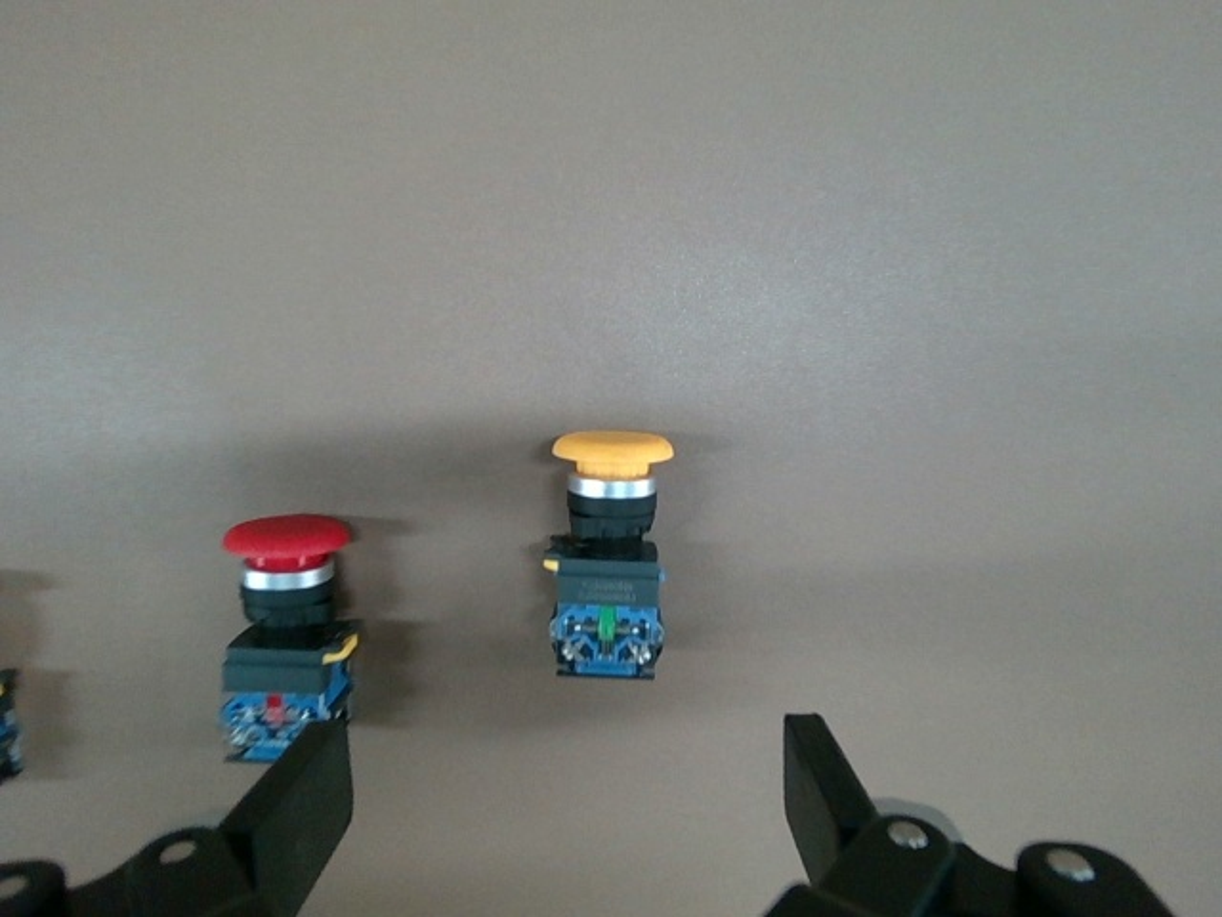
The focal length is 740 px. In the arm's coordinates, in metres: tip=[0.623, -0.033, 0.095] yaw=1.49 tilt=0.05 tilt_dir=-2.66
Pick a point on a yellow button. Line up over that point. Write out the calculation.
Yellow button: at (611, 560)
Where the gripper would land: (585, 627)
Gap right in the image ≈ 0.009 m
Gap up in the image ≈ 0.023 m
Image right, in the arm's axes = (cos(yaw), sin(yaw)) = (cos(1.49), sin(1.49)) = (0.081, 0.997)
Image up, in the arm's axes = (-sin(yaw), cos(yaw)) = (-0.997, 0.081)
Move = gap right · image right + gap up · image up = 0.009 · (0.081, 0.997) + 0.023 · (-0.997, 0.081) = (-0.022, 0.011) m
Target = tip + move = (0.623, -0.033) + (-0.022, 0.011) = (0.601, -0.022) m
Length of the move = √((-0.022)² + 0.011²) = 0.025 m
Lined up before the move (within 0.02 m)? 0.025 ≥ 0.02, so no
